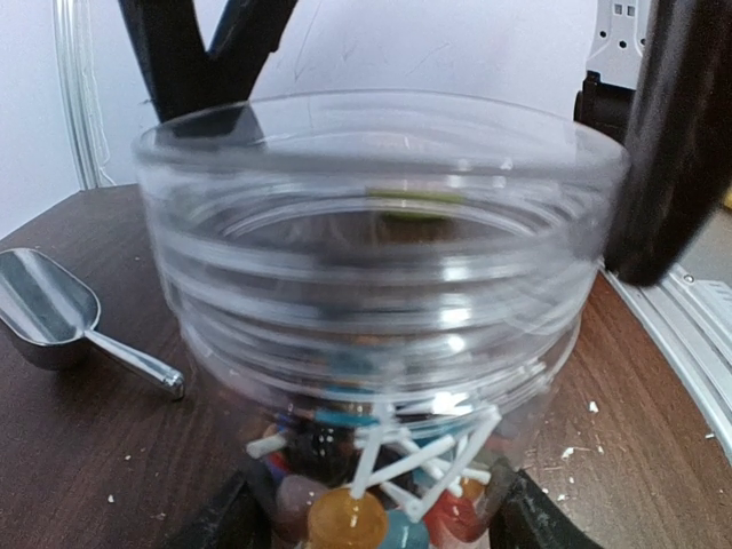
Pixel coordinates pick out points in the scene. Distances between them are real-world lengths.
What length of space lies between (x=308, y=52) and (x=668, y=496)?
0.597 meters

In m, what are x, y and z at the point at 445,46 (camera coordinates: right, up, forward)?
(0.097, 0.334, 0.460)

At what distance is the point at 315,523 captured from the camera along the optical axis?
6.3 centimetres

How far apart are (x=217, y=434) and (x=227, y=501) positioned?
87 mm

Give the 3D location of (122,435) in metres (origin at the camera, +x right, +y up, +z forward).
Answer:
(-0.116, -0.068, 0.141)

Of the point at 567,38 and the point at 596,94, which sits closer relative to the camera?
the point at 596,94

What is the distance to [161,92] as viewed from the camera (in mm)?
50

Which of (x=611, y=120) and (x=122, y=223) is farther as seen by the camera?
(x=122, y=223)

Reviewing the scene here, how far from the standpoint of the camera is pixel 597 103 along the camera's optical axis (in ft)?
0.860

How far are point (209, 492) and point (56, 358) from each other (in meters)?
0.115

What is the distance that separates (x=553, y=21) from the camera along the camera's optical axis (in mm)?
421

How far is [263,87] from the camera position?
50.3cm

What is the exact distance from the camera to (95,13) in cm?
41.6

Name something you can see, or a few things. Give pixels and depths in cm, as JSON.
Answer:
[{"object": "metal scoop", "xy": [52, 312], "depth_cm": 17.8}]

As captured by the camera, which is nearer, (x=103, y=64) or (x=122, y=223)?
(x=122, y=223)

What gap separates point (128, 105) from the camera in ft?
1.669

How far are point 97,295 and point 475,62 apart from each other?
527 mm

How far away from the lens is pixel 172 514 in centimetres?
11.3
